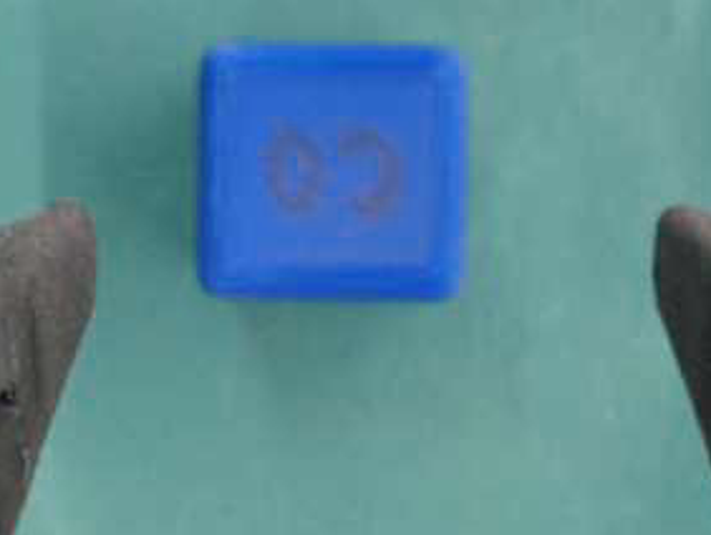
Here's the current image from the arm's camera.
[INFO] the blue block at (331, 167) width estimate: 4.0 centimetres
